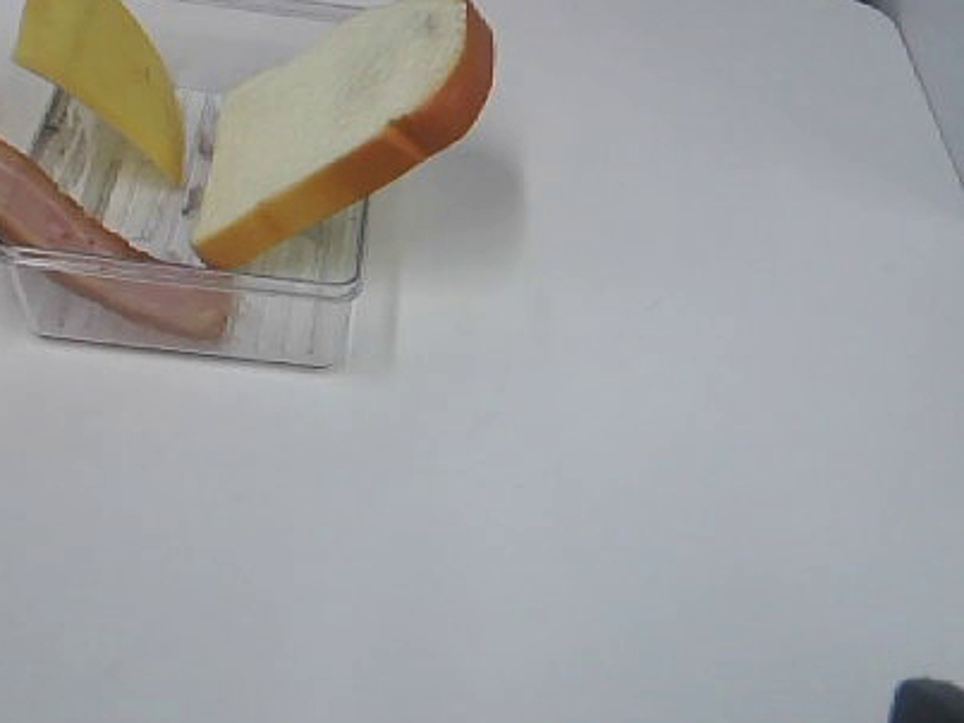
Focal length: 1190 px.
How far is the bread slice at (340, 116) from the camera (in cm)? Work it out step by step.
Physical span ~ 13.0 cm
Edges: (201, 202), (487, 28)
Span in the image = sqrt((487 - 201)**2 + (202 - 28)**2) = 335 px
Depth = focal length * physical span / span in the image = 1190 * 13.0 / 335 = 46.2 cm
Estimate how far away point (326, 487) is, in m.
0.42
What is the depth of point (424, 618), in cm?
39.3
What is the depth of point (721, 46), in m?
0.62
